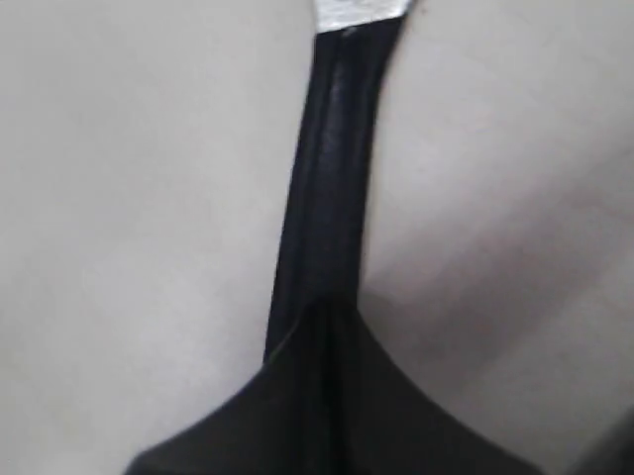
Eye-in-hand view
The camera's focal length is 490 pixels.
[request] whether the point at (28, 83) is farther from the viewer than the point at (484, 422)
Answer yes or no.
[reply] yes
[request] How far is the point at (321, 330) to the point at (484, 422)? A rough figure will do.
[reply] The real-world distance between the point at (321, 330) and the point at (484, 422) is approximately 48 millimetres.
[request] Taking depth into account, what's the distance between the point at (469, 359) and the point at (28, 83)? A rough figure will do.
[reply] From the point at (469, 359) to the point at (28, 83) it is 141 millimetres.
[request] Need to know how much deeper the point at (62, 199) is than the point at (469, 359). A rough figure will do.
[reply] Taking the point at (469, 359) as the reference, the point at (62, 199) is farther away by 21 millimetres.
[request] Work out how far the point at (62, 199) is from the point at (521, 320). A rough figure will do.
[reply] The Euclidean distance from the point at (62, 199) to the point at (521, 320) measures 125 millimetres.
